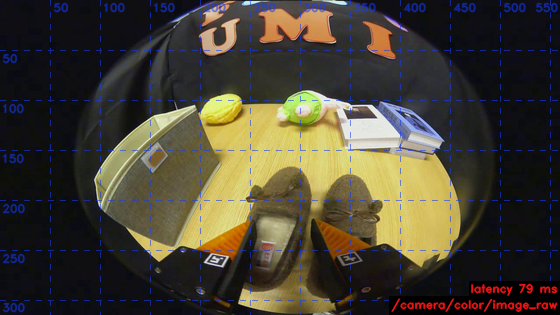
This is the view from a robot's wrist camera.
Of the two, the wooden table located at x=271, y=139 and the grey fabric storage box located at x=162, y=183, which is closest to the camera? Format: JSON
{"estimate": "grey fabric storage box"}
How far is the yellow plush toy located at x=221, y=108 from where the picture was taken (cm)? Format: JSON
{"estimate_cm": 44.9}
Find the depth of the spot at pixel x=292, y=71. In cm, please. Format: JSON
{"estimate_cm": 54.1}
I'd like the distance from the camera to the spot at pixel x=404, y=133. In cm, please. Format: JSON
{"estimate_cm": 27.7}
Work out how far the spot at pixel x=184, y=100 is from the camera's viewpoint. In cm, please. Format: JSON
{"estimate_cm": 74.6}
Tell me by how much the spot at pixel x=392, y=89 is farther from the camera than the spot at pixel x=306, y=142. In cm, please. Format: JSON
{"estimate_cm": 5.9}
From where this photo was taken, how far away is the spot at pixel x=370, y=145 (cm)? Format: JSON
{"estimate_cm": 32.1}
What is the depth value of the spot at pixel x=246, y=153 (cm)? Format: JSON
{"estimate_cm": 37.1}
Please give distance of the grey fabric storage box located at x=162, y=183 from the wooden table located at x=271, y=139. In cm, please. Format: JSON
{"estimate_cm": 31.5}
